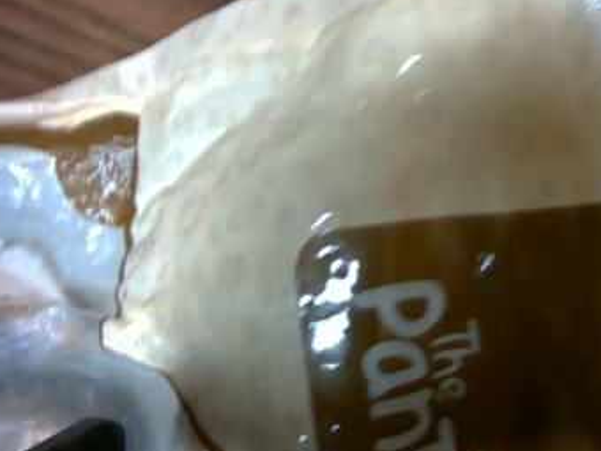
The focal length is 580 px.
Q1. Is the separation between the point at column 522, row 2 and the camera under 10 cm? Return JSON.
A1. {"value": true}

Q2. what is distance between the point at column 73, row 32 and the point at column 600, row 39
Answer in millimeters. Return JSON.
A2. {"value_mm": 112}

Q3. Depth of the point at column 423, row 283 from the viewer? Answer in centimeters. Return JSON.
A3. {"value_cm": 8.7}

